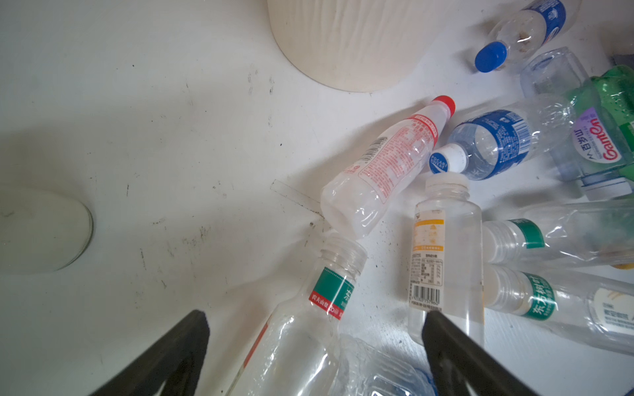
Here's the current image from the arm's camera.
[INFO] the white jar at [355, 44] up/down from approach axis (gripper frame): Up by 117 mm
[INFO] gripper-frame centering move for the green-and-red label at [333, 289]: Right by 15 mm, down by 52 mm
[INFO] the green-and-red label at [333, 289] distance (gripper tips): 86 mm
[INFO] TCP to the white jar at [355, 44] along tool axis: 197 mm
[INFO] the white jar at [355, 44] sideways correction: Right by 42 mm
